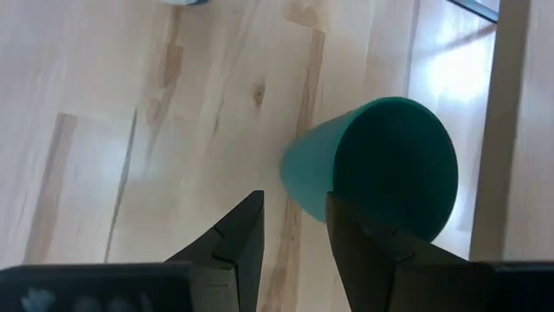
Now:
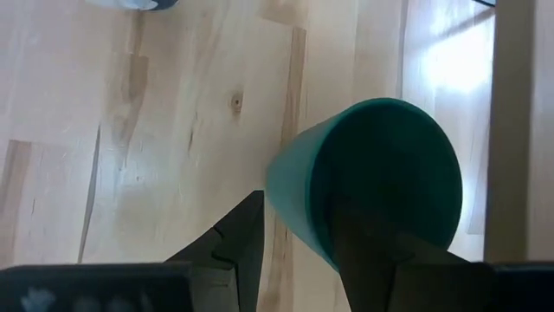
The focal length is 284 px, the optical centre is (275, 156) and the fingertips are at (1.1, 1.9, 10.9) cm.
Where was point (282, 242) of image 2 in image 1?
[292, 224]
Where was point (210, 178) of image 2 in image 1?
[230, 162]
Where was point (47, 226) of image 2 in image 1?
[84, 198]
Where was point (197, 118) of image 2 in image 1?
[223, 105]
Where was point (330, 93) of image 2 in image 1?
[343, 91]
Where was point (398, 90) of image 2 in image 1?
[405, 94]
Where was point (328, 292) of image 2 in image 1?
[330, 274]
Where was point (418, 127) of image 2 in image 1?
[425, 126]
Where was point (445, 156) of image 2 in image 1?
[446, 155]
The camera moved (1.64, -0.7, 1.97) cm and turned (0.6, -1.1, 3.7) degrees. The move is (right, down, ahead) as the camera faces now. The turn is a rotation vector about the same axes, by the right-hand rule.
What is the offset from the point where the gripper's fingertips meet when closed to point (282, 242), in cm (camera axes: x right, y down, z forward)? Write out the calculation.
Same point in image 1: (292, 224)
Lens distortion: small
Corrected for the turn = (292, 224) rotated by (-0.6, 1.1, -3.7) degrees = (302, 226)
Shift in x = 302 - 282 = 20 px
Pixels from centre = 302 - 275 = 27 px
Depth = (focal length × move right - pixels from centre × move ahead) / shift = (284 × 1.64 - 27 × 1.97) / 20 = (465.76 - 53.19) / 20 = 412.57 / 20 = 20.6 cm
Right of the camera = (x - centre x) × depth / focal length = (282 - 275) × 20.6 / 284 = 0.5 cm
Down from the camera = (y - centre y) × depth / focal length = (242 - 156) × 20.6 / 284 = 6.2 cm
Offset = (right, down, depth) - fingertips = (0.5, 6.2, 20.6) - (1.1, 1.9, 10.9) = (-0.6, 4.3, 9.7) cm
Between the fingers? no
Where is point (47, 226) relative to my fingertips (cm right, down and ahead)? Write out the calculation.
Same point in image 1: (84, 198)
Lens distortion: small
Corrected for the turn = (84, 198) rotated by (-0.6, 1.1, -3.7) degrees = (95, 212)
Shift in x = 95 - 47 = 48 px
Pixels from centre = 95 - 275 = -180 px
Depth = (focal length × move right - pixels from centre × move ahead) / shift = (284 × 1.64 - (-180) × 1.97) / 48 = (465.76 - (-354.6)) / 48 = 820.36 / 48 = 17.1 cm
Right of the camera ≈ -14.0 cm
Down from the camera ≈ 4.3 cm
Offset = (right, down, depth) - fingertips = (-14.0, 4.3, 17.1) - (1.1, 1.9, 10.9) = (-15.1, 2.4, 6.2) cm
Between the fingers? no
